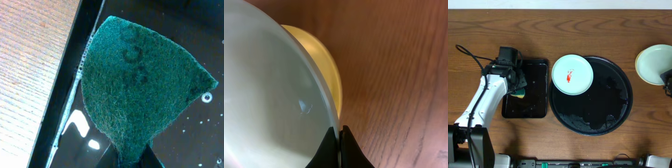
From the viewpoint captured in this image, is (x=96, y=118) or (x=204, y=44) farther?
(x=204, y=44)

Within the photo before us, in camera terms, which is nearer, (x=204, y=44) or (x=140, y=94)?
(x=140, y=94)

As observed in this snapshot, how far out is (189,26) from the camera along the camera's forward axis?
14.5 centimetres

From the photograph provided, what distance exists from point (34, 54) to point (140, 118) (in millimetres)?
125

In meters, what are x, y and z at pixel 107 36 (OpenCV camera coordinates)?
(-0.002, -0.023, 0.087)

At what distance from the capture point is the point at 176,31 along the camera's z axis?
0.147 m

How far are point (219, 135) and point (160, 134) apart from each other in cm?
5.7

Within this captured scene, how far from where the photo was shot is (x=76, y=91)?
160 millimetres

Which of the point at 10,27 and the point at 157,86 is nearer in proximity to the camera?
the point at 157,86

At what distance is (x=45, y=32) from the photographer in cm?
15.9

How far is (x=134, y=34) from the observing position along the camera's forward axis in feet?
0.277

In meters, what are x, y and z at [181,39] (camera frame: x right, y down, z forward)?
(0.060, -0.038, 0.148)

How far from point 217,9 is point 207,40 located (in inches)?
1.01

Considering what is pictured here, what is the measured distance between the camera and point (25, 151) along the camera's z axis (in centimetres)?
18.0

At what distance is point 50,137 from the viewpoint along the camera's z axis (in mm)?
159

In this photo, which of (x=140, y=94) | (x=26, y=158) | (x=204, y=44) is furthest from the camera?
(x=26, y=158)

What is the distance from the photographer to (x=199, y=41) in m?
0.147

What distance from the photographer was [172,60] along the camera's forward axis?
81 mm

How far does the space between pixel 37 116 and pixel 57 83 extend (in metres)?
0.062

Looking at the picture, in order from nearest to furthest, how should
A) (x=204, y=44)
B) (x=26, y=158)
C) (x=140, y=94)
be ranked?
(x=140, y=94), (x=204, y=44), (x=26, y=158)

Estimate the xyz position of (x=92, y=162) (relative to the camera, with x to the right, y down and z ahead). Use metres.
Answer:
(-0.019, 0.076, 0.173)
